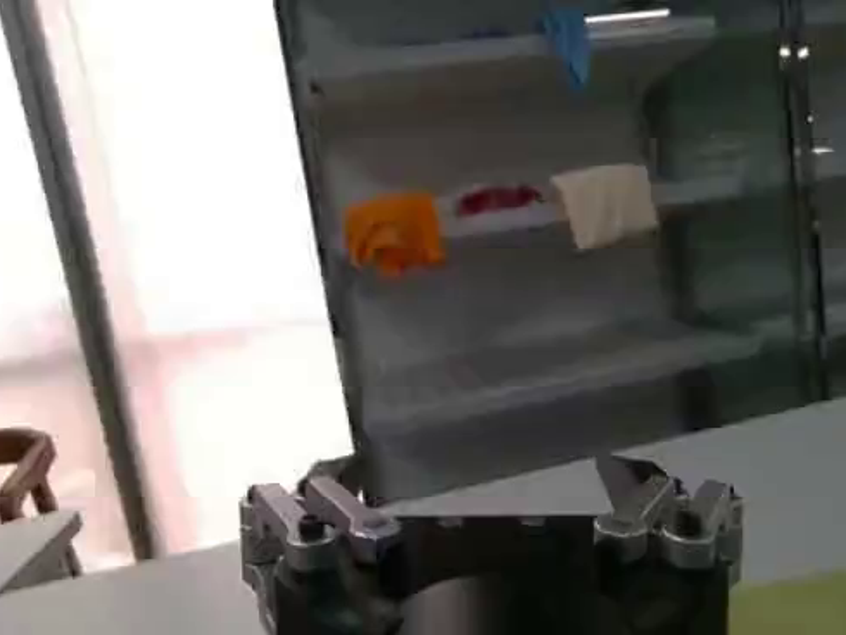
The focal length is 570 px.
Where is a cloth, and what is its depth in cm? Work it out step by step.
Position in the image: (608, 190)
Edges: (598, 167), (615, 241)
Size in pixels = sqrt((615 - 598)**2 + (241 - 167)**2) = 76 px
True size ~ 15.5 cm
Depth = focal length * true size / size in pixels = 570 * 15.5 / 76 = 116.2 cm
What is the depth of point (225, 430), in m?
1.651
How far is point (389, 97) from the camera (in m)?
1.309
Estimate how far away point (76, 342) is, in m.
1.587
